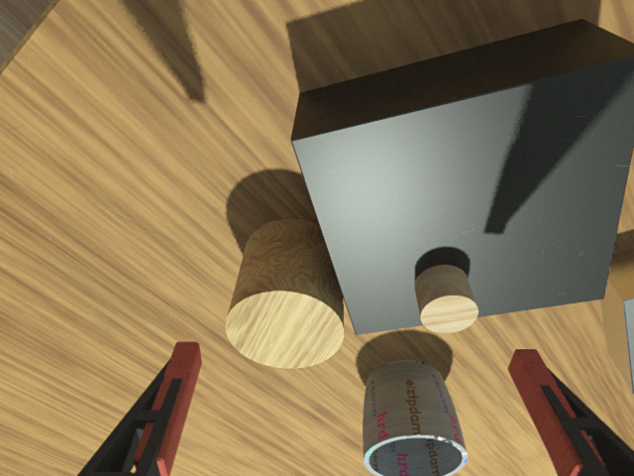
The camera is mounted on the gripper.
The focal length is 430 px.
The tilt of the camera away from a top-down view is 38°.
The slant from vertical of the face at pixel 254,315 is 90°.
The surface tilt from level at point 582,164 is 0°.
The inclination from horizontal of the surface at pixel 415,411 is 88°.
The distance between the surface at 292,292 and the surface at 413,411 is 119mm.
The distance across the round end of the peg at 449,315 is 20mm.
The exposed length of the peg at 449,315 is 16mm.
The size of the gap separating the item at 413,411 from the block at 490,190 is 75mm.
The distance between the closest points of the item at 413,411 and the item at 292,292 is 72mm.
